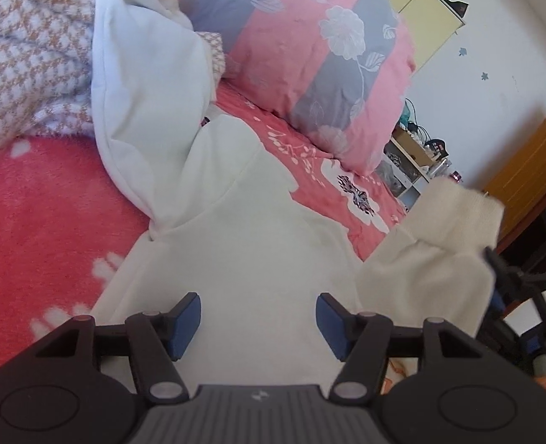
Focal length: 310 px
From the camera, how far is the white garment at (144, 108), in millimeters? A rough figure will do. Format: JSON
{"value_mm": 227}
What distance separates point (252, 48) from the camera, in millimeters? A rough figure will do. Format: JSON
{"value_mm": 508}
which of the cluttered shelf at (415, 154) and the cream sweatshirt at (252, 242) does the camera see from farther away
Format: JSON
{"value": "cluttered shelf"}
